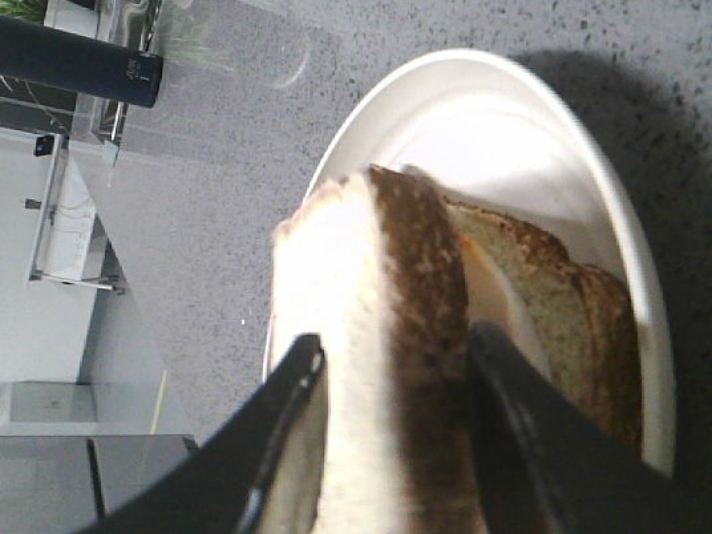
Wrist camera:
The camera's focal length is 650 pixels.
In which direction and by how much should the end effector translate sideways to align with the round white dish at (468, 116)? 2.2 cm right.
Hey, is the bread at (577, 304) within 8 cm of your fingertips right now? Yes.
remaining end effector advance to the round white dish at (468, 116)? Roughly 11.5 cm.
